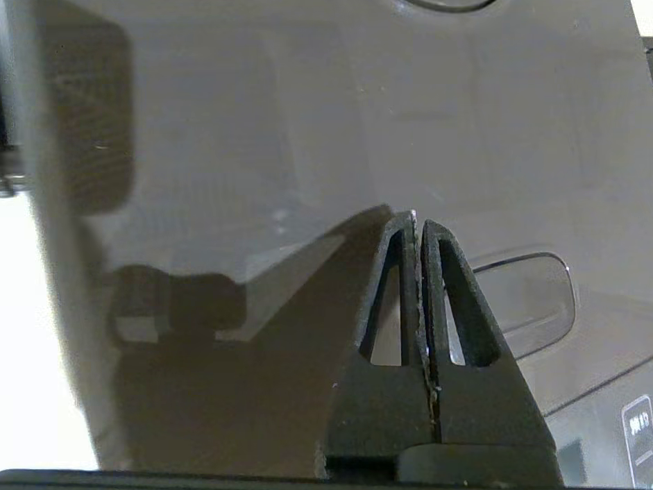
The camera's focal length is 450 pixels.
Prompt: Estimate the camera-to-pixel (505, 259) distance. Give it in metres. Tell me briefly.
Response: The depth is 0.166 m.

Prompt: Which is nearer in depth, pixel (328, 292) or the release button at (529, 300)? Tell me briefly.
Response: That's pixel (328, 292).

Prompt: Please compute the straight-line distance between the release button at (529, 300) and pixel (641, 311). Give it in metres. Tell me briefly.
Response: Best guess: 0.062 m.

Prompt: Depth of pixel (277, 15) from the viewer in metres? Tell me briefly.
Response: It's about 0.149 m away.

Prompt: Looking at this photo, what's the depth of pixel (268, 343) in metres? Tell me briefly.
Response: That's 0.135 m.

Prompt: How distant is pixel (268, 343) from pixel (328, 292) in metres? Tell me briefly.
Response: Roughly 0.024 m.

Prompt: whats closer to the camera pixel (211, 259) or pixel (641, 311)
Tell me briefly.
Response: Pixel (211, 259), it seems.

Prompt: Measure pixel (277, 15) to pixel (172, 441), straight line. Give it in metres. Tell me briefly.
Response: Roughly 0.132 m.

